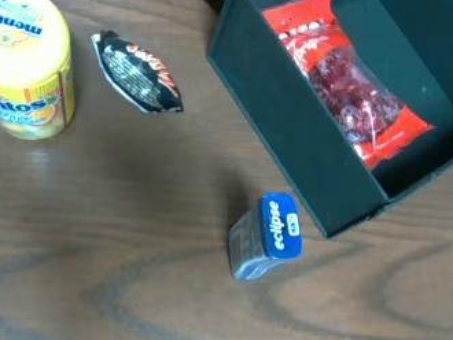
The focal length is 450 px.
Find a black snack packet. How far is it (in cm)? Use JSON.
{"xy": [135, 71], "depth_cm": 32.9}
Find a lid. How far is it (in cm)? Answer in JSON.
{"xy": [13, 32], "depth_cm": 23.2}
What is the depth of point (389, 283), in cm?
35.4
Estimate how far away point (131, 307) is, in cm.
30.1
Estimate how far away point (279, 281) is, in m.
0.332
